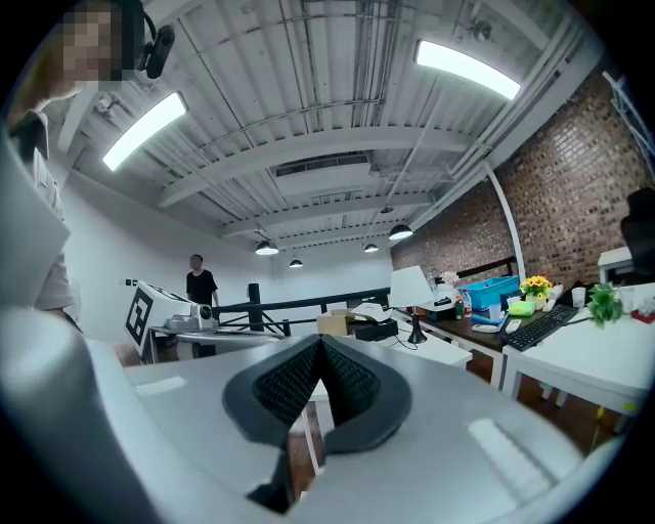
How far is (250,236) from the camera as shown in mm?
4853

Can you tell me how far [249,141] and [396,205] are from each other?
3270 millimetres

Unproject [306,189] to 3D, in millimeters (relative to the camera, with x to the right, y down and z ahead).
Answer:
(-291, -1113, 2427)

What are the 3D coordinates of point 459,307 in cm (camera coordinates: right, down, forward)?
(83.3, 31.2, 75.2)

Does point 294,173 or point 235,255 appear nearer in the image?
point 294,173

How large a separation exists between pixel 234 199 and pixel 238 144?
1.402m

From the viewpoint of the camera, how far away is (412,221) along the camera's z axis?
4563 millimetres

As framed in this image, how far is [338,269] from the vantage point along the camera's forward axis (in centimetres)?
524.5

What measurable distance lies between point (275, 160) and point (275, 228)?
115.35 inches

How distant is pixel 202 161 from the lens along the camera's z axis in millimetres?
1688

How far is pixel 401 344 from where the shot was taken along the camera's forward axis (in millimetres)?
647

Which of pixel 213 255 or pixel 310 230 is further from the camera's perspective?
pixel 310 230

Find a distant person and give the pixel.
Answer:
(201, 280)

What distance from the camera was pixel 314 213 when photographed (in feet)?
11.570

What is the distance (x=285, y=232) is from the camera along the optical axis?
4964 millimetres

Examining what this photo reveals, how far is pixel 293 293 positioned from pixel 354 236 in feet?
9.343

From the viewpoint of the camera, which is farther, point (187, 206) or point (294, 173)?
point (187, 206)

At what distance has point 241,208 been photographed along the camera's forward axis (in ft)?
10.477
